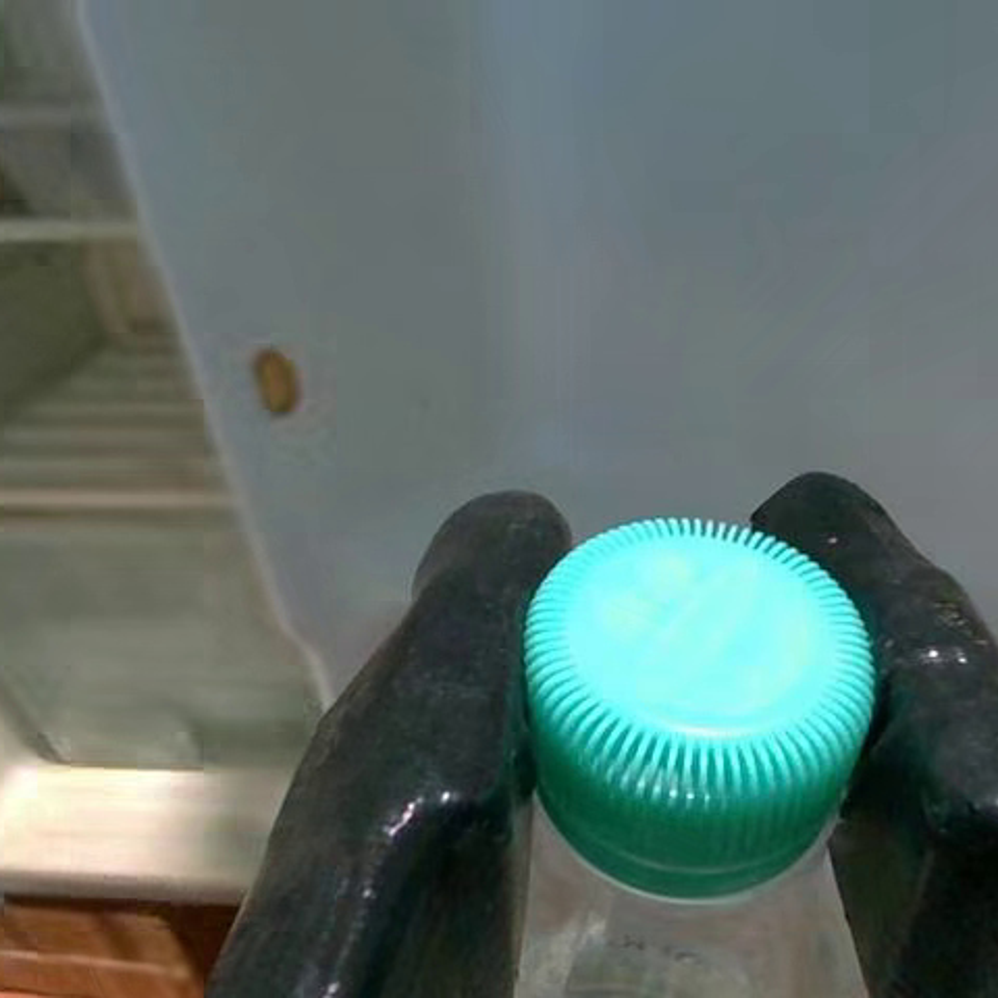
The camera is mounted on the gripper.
how wide the teal cap is? A rough figure will do. Tell me briefly. 3 centimetres, roughly.
